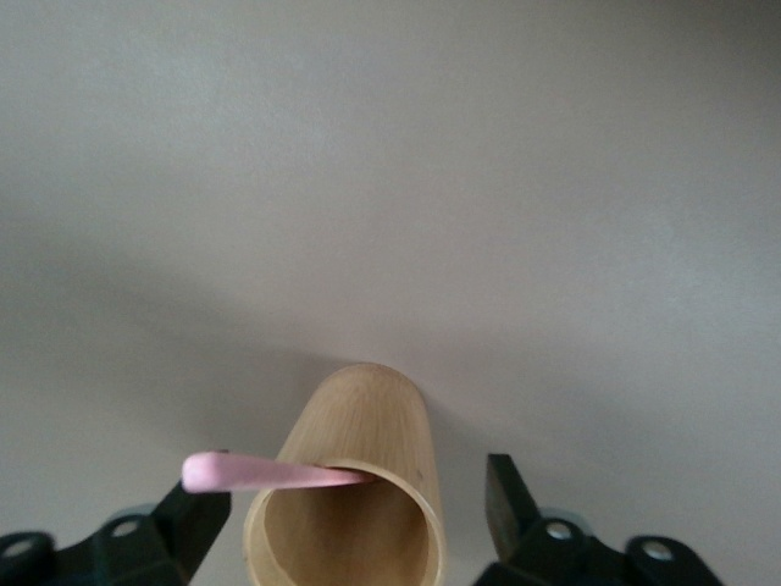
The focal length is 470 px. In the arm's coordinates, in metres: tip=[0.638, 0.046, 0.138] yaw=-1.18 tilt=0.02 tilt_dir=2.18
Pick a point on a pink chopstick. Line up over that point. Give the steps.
Pink chopstick: at (271, 471)
Where the gripper would land: (375, 381)
Gap right in the image ≈ -0.021 m
Gap up in the image ≈ 0.017 m, ignoring height (the point only appears below the landing spot because of the viewpoint)
Image right, in the arm's axes = (cos(yaw), sin(yaw)) = (cos(-1.18), sin(-1.18)) = (0.381, -0.925)
Image up, in the arm's axes = (-sin(yaw), cos(yaw)) = (0.925, 0.381)
Move = gap right · image right + gap up · image up = -0.021 · (0.381, -0.925) + 0.017 · (0.925, 0.381) = (0.008, 0.026) m
Goal = tip + move = (0.638, 0.046) + (0.008, 0.026) = (0.646, 0.072) m
Distance to move = √(0.008² + 0.026²) = 0.027 m
Lined up before the move (within 0.02 m)? 0.027 ≥ 0.02, so no
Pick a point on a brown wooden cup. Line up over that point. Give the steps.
Brown wooden cup: at (354, 495)
Where the gripper would land: (375, 381)
Gap right in the image ≈ -0.015 m
Gap up in the image ≈ -0.075 m
Image right, in the arm's axes = (cos(yaw), sin(yaw)) = (cos(-1.18), sin(-1.18)) = (0.381, -0.925)
Image up, in the arm's axes = (-sin(yaw), cos(yaw)) = (0.925, 0.381)
Move = gap right · image right + gap up · image up = -0.015 · (0.381, -0.925) + (-0.075) · (0.925, 0.381) = (-0.075, -0.015) m
Goal = tip + move = (0.638, 0.046) + (-0.075, -0.015) = (0.563, 0.031) m
Distance to move = √((-0.075)² + (-0.015)²) = 0.076 m
Lined up before the move (within 0.02 m)? 0.076 ≥ 0.02, so no
